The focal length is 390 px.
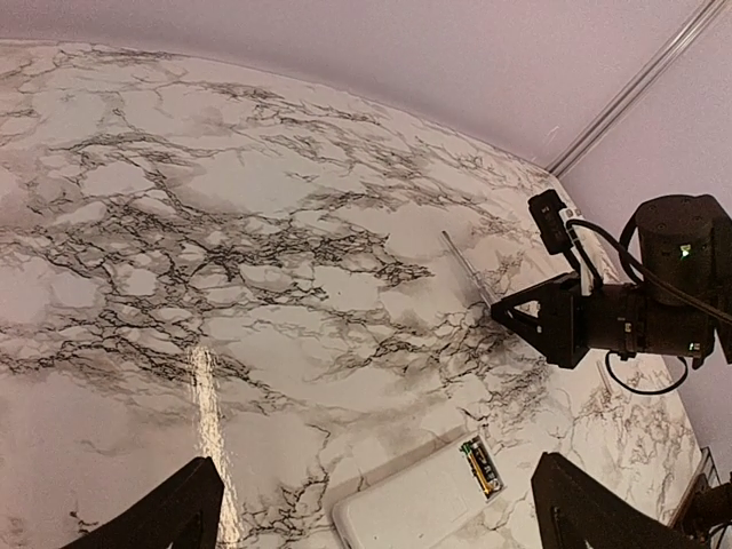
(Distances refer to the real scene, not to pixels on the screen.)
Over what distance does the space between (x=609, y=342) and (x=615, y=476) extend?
19.8 cm

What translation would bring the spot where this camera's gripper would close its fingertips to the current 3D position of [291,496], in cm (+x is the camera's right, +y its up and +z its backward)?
(-4.8, -6.8, -10.0)

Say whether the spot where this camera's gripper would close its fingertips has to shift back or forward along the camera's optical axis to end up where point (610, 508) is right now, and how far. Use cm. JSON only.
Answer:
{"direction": "back", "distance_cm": 3.3}

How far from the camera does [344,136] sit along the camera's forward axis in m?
0.44

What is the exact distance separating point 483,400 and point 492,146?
21.64 inches

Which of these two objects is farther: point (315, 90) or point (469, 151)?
point (469, 151)

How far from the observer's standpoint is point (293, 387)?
23.4cm

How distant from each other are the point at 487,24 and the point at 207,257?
0.55 metres

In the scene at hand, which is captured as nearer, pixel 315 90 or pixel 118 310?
pixel 118 310

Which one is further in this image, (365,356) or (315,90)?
(315,90)

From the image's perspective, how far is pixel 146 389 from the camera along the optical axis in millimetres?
186

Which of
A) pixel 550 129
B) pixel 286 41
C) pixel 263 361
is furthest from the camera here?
pixel 550 129

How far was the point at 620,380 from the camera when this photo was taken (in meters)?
0.46

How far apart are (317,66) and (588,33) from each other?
1.669 ft

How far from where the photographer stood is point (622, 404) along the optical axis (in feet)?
1.40

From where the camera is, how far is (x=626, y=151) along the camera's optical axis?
28.22 inches

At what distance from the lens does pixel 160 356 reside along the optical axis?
20.1 centimetres

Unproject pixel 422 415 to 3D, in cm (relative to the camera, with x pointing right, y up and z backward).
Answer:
(3.6, -9.7, -27.0)

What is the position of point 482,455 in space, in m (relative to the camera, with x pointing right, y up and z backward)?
(0.080, -0.127, -0.256)

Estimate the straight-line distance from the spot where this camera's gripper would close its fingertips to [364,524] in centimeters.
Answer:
12.2

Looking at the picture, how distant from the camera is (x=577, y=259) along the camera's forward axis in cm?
29.8

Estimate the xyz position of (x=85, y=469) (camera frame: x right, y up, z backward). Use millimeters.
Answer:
(-147, -95, -143)

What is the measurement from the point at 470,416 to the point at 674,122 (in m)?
0.80

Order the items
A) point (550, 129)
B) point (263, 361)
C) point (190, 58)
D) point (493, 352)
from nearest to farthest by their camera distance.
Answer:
1. point (263, 361)
2. point (493, 352)
3. point (190, 58)
4. point (550, 129)

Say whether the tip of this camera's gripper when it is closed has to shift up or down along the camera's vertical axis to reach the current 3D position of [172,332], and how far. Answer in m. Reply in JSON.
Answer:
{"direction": "up", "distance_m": 0.023}

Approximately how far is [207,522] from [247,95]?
1.410 feet

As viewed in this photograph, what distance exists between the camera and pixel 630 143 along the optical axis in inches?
27.77
